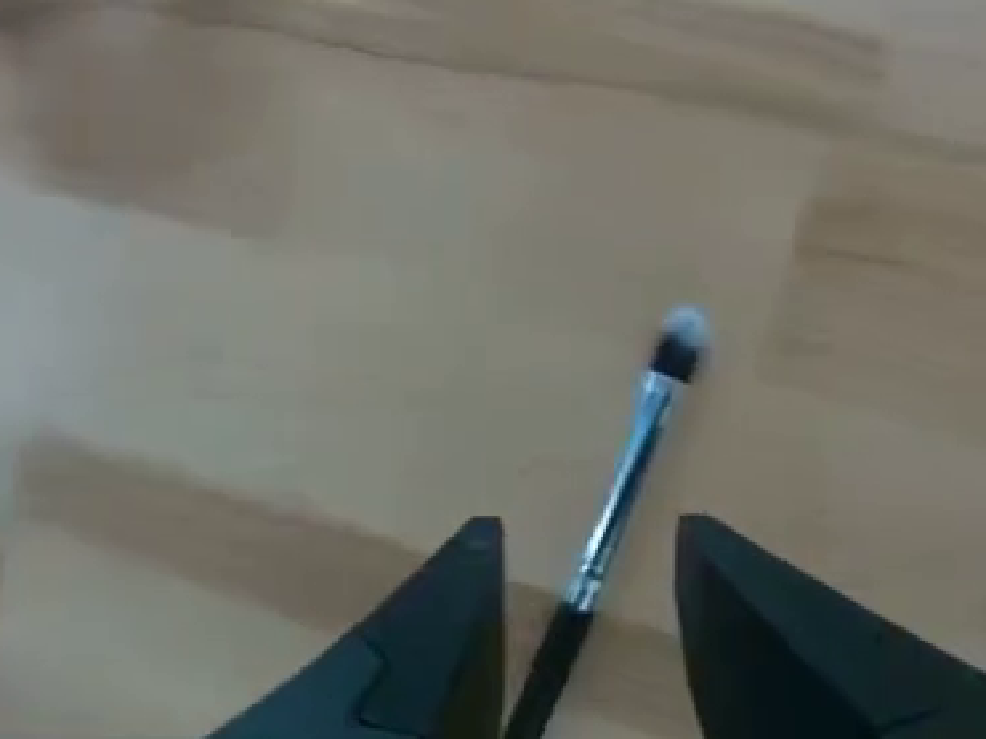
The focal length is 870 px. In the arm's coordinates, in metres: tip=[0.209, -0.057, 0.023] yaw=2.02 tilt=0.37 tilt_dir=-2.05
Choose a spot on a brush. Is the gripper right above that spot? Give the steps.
Brush: pixel (628, 474)
Where the gripper would land: (636, 511)
Gap right in the picture ≈ -0.001 m
Gap up in the picture ≈ 0.006 m
Picture right, in the arm's axes = (cos(yaw), sin(yaw)) = (cos(2.02), sin(2.02)) = (-0.434, 0.901)
Picture up, in the arm's axes = (-sin(yaw), cos(yaw)) = (-0.901, -0.434)
Move = gap right × picture right + gap up × picture up = -0.001 × (-0.434, 0.901) + 0.006 × (-0.901, -0.434) = (-0.005, -0.004) m
Goal = tip + move = (0.209, -0.057) + (-0.005, -0.004) = (0.204, -0.061) m
Length of the move = √((-0.005)² + (-0.004)²) = 0.006 m
Lined up (within 0.02 m)? 0.006 < 0.02, so yes
